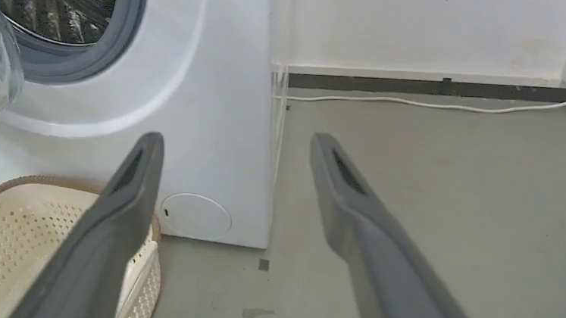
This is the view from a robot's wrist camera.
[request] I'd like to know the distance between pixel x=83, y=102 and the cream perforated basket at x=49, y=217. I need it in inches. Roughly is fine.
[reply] 10
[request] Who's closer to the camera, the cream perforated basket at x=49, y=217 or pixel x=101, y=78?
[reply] pixel x=101, y=78
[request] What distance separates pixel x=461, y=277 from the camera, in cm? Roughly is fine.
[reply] 65
